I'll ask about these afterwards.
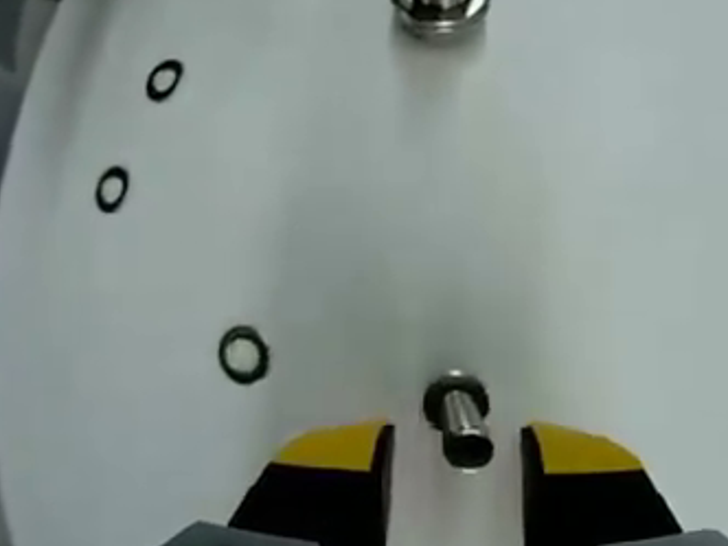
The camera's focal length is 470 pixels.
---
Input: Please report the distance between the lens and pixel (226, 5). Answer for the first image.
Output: 17.3 centimetres
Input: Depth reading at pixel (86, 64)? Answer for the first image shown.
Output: 18.3 centimetres
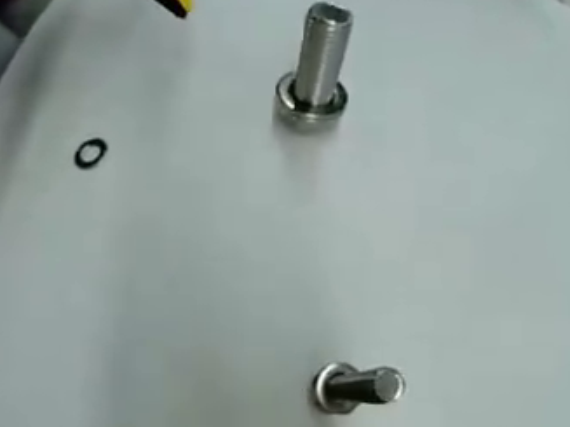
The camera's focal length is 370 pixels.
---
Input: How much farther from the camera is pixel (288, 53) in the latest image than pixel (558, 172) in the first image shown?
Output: 8.0 centimetres
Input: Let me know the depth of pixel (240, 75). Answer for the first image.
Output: 16.6 centimetres
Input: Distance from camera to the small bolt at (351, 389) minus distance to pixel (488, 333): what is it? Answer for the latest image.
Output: -5.0 centimetres
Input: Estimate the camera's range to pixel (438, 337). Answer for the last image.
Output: 14.8 centimetres
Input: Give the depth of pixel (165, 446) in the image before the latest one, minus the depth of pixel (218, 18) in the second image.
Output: -8.7 centimetres
